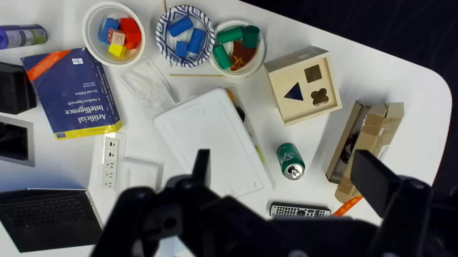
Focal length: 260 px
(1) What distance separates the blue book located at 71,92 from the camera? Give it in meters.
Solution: Roughly 0.717 m from the viewpoint.
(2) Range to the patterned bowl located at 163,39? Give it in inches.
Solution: Somewhere near 27.2 in.
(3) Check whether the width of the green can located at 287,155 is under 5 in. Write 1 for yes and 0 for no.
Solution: 1
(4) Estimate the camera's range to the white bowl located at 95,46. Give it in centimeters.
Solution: Roughly 67.6 cm.
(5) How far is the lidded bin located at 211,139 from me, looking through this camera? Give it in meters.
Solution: 0.684 m from the camera.
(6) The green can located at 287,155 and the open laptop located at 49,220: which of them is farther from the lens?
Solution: The open laptop, I'd say.
